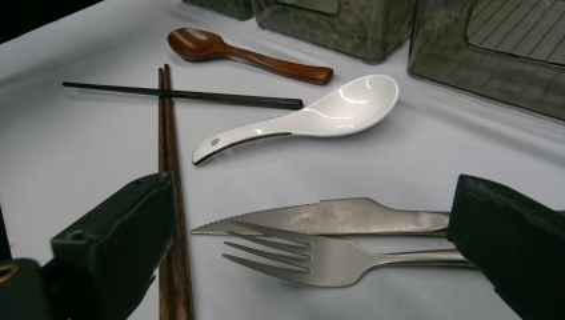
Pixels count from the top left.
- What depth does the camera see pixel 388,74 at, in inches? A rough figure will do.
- About 8 in
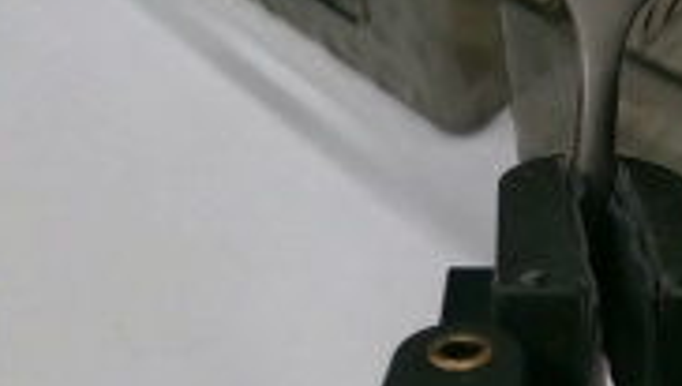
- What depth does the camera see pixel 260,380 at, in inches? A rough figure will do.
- About 9 in
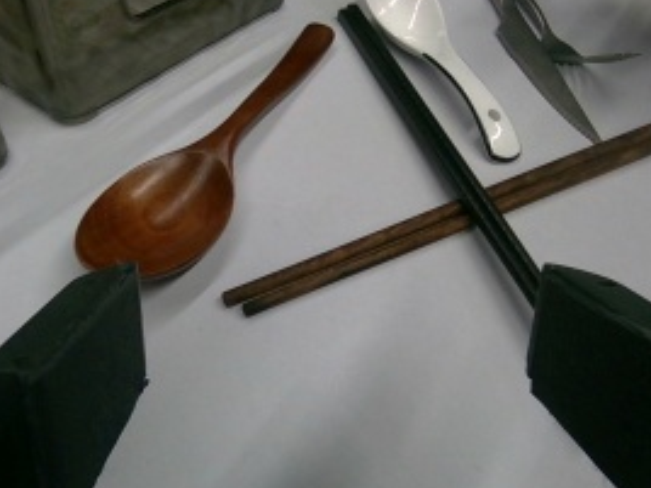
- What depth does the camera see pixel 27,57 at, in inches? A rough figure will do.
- About 7 in
